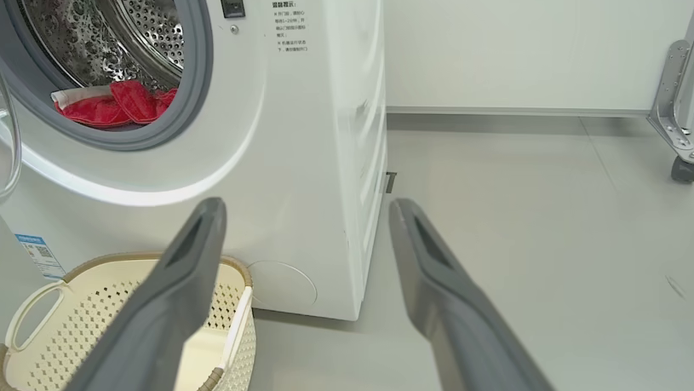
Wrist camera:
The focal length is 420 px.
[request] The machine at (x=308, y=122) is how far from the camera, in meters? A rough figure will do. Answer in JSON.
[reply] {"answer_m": 0.42}
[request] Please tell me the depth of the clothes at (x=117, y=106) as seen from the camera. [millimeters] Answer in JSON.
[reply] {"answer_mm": 523}
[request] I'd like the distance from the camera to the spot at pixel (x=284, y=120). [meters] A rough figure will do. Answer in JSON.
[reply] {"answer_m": 0.42}
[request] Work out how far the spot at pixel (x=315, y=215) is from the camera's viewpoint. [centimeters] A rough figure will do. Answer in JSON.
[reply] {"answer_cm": 48}
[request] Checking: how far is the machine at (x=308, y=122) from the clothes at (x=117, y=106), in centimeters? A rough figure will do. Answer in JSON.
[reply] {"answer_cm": 29}
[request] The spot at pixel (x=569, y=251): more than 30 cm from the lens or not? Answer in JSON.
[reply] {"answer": true}
